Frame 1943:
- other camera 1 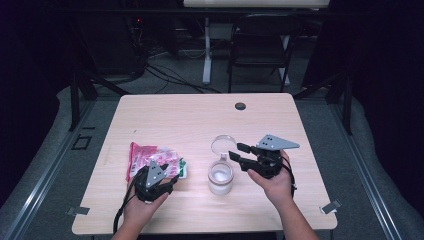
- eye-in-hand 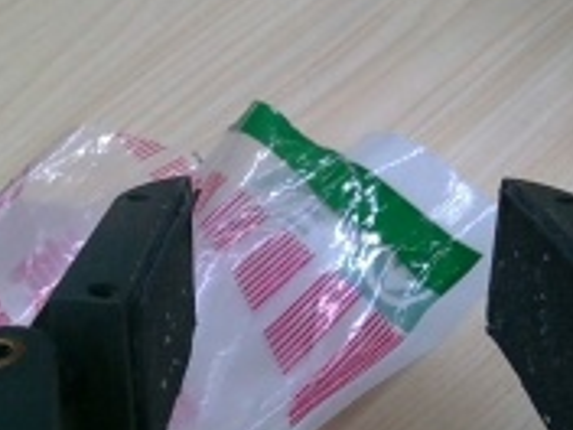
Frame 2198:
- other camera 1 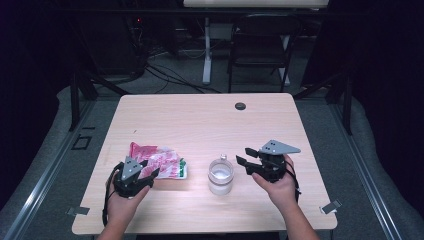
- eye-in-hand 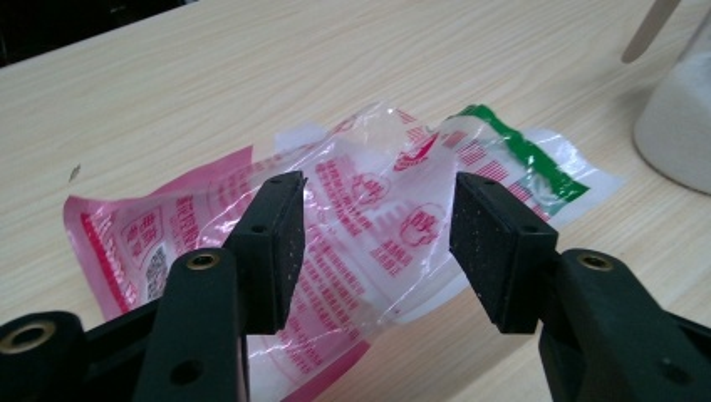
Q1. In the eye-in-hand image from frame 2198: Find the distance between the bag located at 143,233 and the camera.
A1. Approximately 16.3 centimeters.

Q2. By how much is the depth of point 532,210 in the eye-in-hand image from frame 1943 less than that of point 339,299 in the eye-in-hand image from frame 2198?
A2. 3.3 centimeters.

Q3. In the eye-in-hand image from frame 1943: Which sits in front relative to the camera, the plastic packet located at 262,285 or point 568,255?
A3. Point 568,255.

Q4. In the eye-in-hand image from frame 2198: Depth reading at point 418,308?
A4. Approximately 12.9 centimeters.

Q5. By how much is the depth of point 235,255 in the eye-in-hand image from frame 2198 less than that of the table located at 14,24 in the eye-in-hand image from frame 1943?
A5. 23.1 centimeters.

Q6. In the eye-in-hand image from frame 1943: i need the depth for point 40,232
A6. Approximately 16.1 centimeters.

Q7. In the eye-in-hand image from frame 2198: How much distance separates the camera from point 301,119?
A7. Approximately 26.7 centimeters.

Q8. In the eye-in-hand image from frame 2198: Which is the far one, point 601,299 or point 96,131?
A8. Point 96,131.

